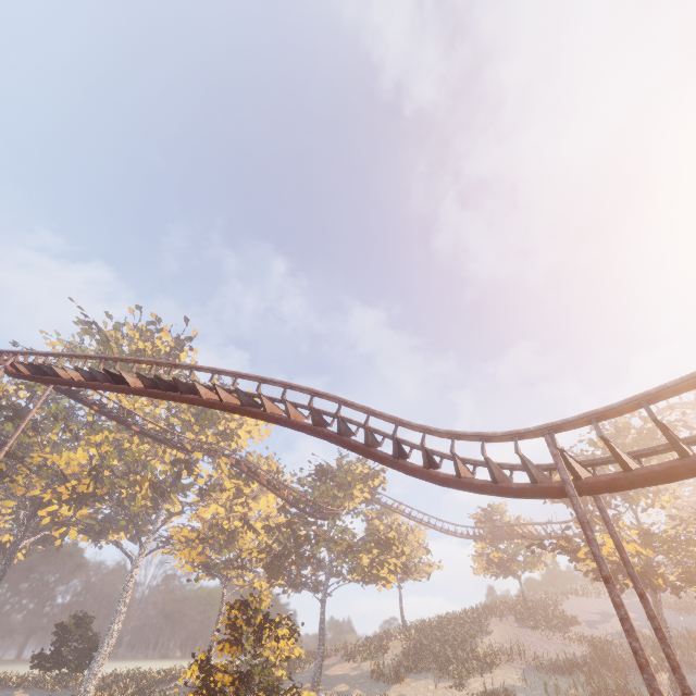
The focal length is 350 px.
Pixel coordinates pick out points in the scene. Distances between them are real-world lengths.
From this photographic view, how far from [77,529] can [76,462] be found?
1091 cm

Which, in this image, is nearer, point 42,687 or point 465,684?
point 465,684

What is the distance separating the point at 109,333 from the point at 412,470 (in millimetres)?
49970

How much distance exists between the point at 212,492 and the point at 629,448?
37.0 metres

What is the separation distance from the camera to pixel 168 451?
1799 inches

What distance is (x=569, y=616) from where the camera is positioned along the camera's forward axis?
123ft

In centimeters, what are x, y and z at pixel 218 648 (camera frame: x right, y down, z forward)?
(-584, 1351, 1563)

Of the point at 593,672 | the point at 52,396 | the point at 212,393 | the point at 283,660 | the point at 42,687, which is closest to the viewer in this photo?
the point at 212,393

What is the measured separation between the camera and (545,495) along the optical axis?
7.53m

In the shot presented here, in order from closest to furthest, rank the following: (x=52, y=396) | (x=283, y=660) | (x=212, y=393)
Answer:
(x=212, y=393), (x=283, y=660), (x=52, y=396)

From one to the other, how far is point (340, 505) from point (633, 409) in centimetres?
3400

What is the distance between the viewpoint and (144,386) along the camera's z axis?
1332 centimetres

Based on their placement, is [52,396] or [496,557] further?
[52,396]

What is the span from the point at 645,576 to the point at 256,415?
21583 millimetres

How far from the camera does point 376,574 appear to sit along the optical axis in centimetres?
3262

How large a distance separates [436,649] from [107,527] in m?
36.9

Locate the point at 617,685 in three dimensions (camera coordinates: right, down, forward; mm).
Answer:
(17390, 21817, 22484)

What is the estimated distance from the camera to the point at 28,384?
46.2 meters

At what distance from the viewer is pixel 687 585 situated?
18.9 meters

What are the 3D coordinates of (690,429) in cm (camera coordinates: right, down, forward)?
(2035, 482, 2070)

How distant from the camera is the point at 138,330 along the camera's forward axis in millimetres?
48875

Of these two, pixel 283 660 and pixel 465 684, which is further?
pixel 465 684

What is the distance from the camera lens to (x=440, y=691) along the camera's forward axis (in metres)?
27.2
